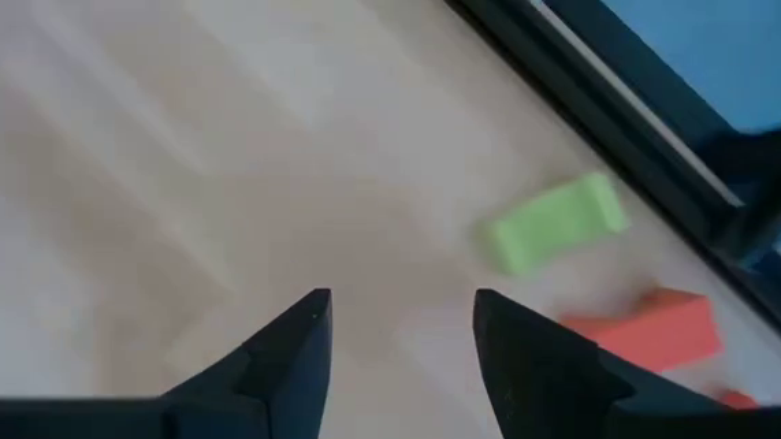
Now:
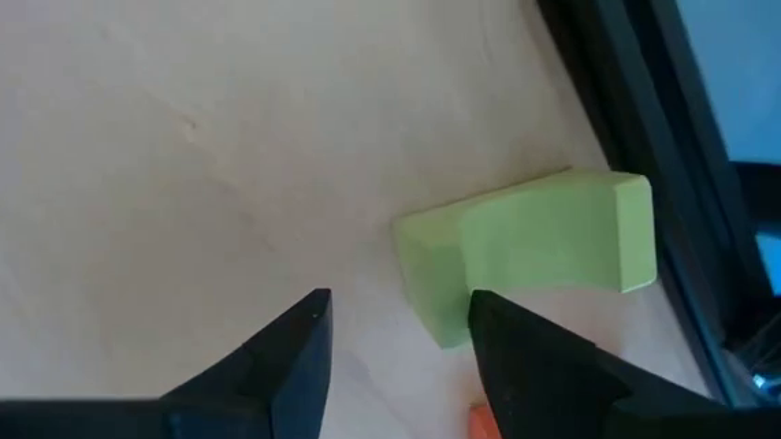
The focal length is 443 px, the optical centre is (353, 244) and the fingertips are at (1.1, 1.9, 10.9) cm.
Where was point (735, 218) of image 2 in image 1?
[682, 167]
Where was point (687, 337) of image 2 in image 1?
[695, 250]
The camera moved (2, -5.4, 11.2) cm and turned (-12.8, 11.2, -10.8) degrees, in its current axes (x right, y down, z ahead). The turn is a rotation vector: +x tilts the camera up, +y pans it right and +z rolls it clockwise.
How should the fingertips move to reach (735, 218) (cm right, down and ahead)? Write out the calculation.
Same point in image 1: (682, 167)
Lens distortion: small
Corrected for the turn = (682, 167) rotated by (12.8, -11.2, 10.8) degrees = (591, 128)
Parallax in x = 591 − 735 = -144 px
Pixels from centre = 591 − 353 = 238 px
Depth = (focal length × move right − pixels from centre × move ahead) / parallax = (443 × 2 − 238 × 11.2) / (-144) = (886 − 2665.6) / (-144) = -1779.6 / (-144) = 12.4 cm
Right of the camera ≈ 10.9 cm
Down from the camera ≈ -0.7 cm
Offset = (right, down, depth) − fingertips = (10.9, -0.7, 12.4) − (1.1, 1.9, 10.9) = (9.8, -2.6, 1.5) cm
Between the fingers? no
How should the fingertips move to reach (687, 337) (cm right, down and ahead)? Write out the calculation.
Same point in image 1: (695, 250)
Lens distortion: small
Corrected for the turn = (695, 250) rotated by (12.8, -11.2, 10.8) degrees = (578, 205)
Parallax in y = 205 − 337 = -132 px
Pixels from centre = 205 − 244 = -39 px
Depth = (focal length × move down − pixels from centre × move ahead) / parallax = (443 × (-5.4) − (-39) × 11.2) / (-132) = (-2392.2 − (-436.8)) / (-132) = -1955.4 / (-132) = 14.8 cm
Right of the camera = (x − centre x) × depth / focal length = (687 − 353) × 14.8 / 443 = 11.2 cm
Down from the camera = (y − centre y) × depth / focal length = (337 − 244) × 14.8 / 443 = 3.1 cm
Offset = (right, down, depth) − fingertips = (11.2, 3.1, 14.8) − (1.1, 1.9, 10.9) = (10.1, 1.2, 3.9) cm
Between the fingers? no
